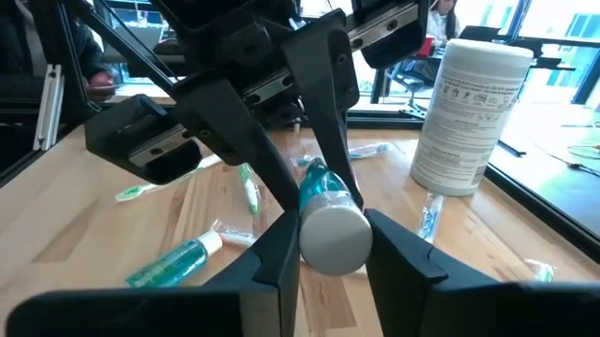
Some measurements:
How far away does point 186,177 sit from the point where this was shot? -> About 44.4 centimeters.
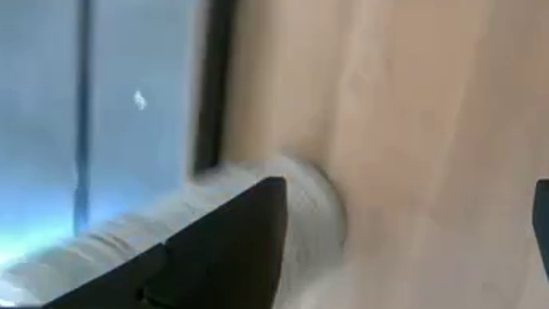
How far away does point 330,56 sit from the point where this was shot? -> About 36.2 centimeters.
